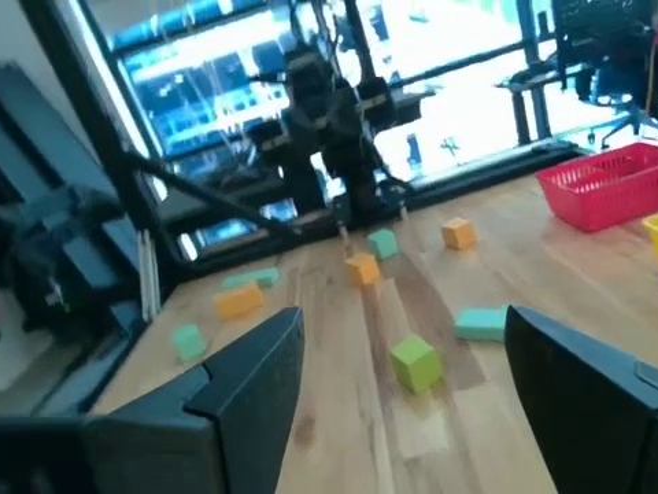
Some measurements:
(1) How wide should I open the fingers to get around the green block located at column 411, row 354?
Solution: Just about 4 cm.
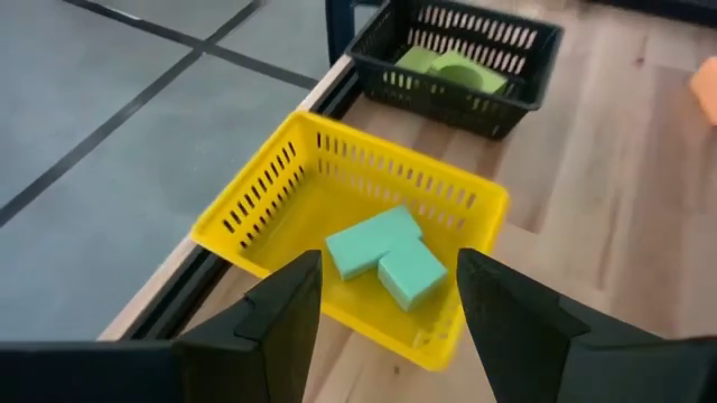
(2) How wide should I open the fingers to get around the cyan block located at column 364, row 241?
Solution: Just about 3 cm.
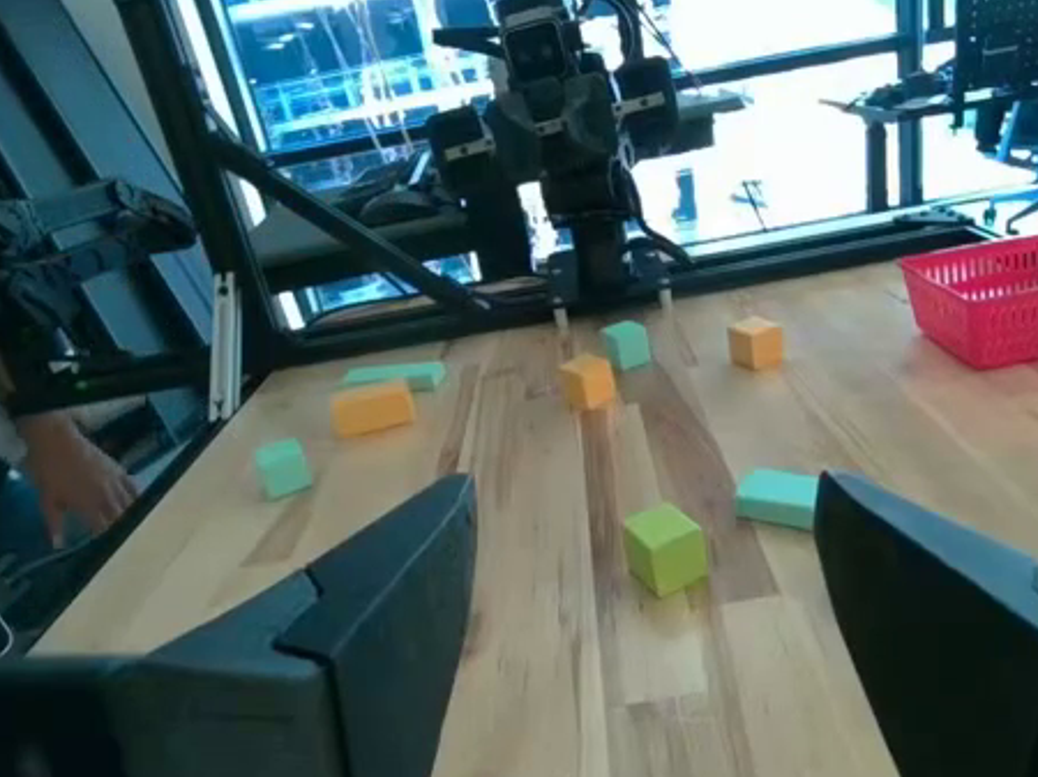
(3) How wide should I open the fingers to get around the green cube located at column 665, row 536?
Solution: Just about 4 cm.
